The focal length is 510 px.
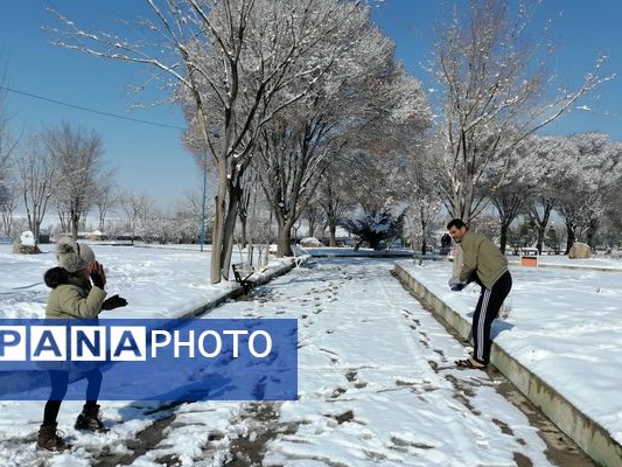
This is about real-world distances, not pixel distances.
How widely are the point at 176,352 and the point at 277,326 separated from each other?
2.15m

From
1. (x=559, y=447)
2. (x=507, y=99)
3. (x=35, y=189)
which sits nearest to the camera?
(x=559, y=447)

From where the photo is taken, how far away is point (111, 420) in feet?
13.0

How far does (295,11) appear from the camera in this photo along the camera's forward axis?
497 inches

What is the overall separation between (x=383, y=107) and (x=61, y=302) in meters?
19.8

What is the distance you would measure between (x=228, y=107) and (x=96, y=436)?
374 inches

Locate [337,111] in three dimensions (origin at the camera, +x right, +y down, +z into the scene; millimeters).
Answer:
(1148, -5200, 21565)

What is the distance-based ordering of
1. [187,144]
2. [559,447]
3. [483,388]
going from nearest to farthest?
[559,447], [483,388], [187,144]

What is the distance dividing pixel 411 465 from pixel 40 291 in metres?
8.91

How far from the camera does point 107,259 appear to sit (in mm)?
21801

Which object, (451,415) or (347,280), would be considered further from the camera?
(347,280)

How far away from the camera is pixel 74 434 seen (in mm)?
3645

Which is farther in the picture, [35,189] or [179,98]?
[35,189]

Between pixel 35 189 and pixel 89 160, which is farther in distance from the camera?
pixel 89 160

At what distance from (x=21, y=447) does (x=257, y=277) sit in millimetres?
10999

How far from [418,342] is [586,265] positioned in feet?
65.9

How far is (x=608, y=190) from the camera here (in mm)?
41593

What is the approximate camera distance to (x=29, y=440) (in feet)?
11.6

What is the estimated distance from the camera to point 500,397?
4.77m

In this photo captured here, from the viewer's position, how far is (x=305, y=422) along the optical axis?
158 inches

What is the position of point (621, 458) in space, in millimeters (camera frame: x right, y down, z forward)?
(1839, 1331, 2975)

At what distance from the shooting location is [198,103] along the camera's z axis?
1222 centimetres

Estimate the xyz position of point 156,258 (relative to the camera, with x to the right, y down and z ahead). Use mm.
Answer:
(-7215, 1176, 23813)
